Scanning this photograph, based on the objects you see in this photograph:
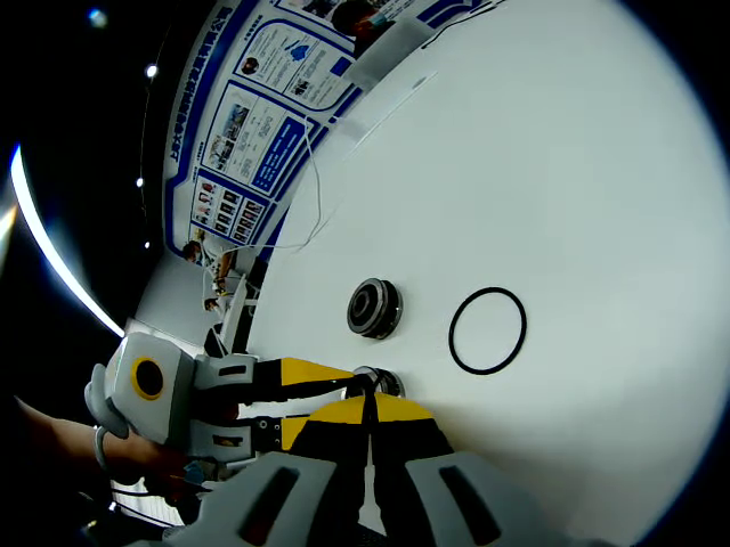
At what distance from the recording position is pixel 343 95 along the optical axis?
1.65 metres

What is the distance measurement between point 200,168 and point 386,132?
292.6 cm

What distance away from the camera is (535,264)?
98 mm

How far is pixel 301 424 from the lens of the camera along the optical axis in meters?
0.12

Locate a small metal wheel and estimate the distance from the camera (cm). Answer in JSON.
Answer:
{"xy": [380, 380], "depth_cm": 13.1}

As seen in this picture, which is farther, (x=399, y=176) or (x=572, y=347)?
(x=399, y=176)

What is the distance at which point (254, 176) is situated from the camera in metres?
2.34

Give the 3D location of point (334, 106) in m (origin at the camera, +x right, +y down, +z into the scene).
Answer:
(-0.311, -1.579, 1.743)

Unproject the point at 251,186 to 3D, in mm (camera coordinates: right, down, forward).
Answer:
(-1394, -1130, 2458)

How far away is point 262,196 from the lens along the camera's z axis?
2.60 metres

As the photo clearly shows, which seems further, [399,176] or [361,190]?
[361,190]

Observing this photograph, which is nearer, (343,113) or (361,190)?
(361,190)

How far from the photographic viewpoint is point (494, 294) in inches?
4.44

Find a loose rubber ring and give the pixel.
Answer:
(489,329)

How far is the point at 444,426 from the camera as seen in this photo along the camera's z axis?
0.10 m

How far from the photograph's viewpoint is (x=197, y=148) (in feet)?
6.26

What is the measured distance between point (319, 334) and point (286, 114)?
2313mm

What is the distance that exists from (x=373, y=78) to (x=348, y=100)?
1198mm
